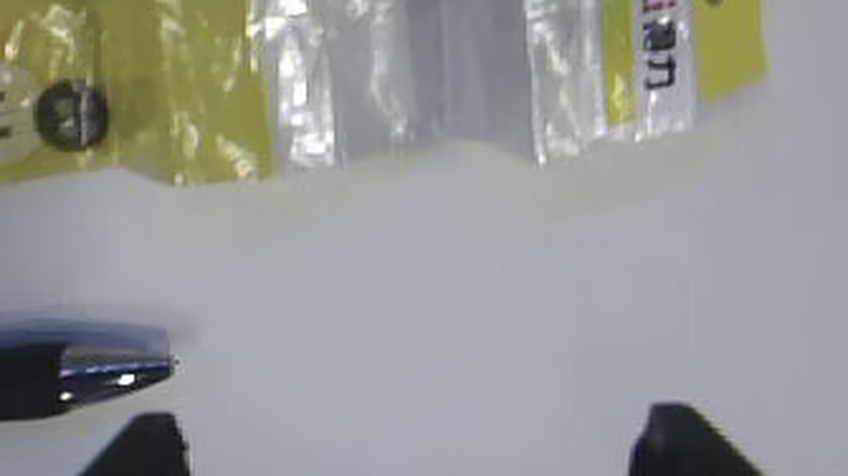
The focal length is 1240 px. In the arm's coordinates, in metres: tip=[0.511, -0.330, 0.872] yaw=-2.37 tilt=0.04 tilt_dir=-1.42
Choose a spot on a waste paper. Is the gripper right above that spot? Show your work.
Waste paper: at (282, 29)
Spot straight below the gripper: (381, 161)
Error right in the picture ≈ -0.014 m
Error up in the picture ≈ 0.025 m
Picture right, in the arm's axes = (cos(yaw), sin(yaw)) = (cos(-2.37), sin(-2.37)) = (-0.717, -0.697)
Picture up, in the arm's axes = (-sin(yaw), cos(yaw)) = (0.697, -0.717)
Move = error right * picture right + error up * picture up = -0.014 * (-0.717, -0.697) + 0.025 * (0.697, -0.717) = (0.027, -0.008) m
Target = tip + move = (0.511, -0.330) + (0.027, -0.008) = (0.538, -0.338) m
Distance to move = sqrt(0.027^2 + (-0.008)^2) = 0.028 m
Lined up (within 0.02 m)? 0.028 >= 0.02, so no
